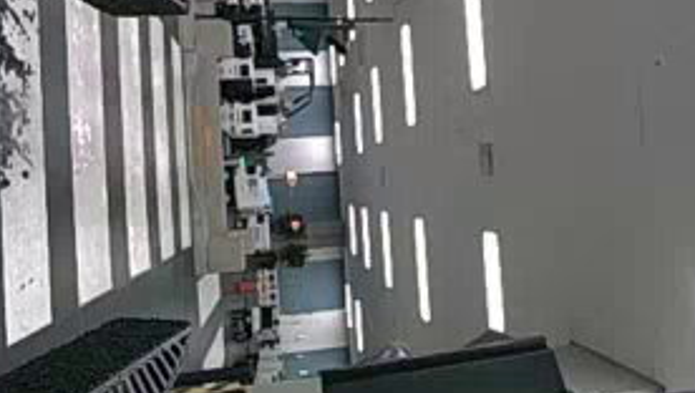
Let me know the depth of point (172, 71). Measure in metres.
5.772

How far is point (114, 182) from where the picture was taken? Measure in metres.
3.703

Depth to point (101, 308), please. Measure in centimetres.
336.0

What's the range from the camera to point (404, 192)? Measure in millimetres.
7502

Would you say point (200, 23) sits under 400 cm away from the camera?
no

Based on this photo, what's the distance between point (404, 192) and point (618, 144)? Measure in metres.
4.964

